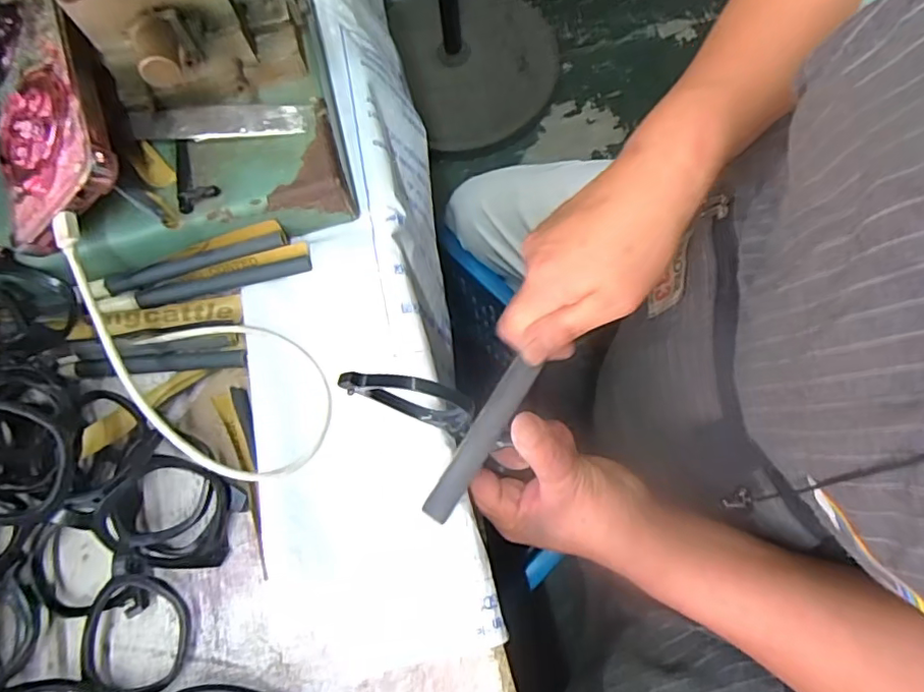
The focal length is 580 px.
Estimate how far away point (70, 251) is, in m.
0.267
